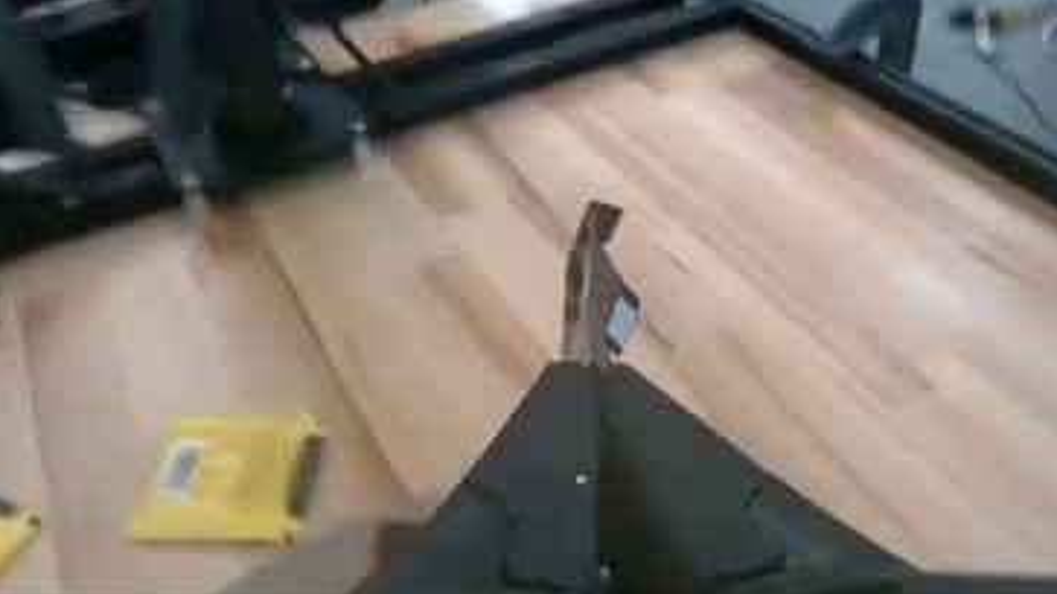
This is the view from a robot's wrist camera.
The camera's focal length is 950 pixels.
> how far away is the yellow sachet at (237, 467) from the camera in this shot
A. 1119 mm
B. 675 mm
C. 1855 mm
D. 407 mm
D
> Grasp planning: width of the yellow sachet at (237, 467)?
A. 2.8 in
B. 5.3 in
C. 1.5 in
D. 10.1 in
A
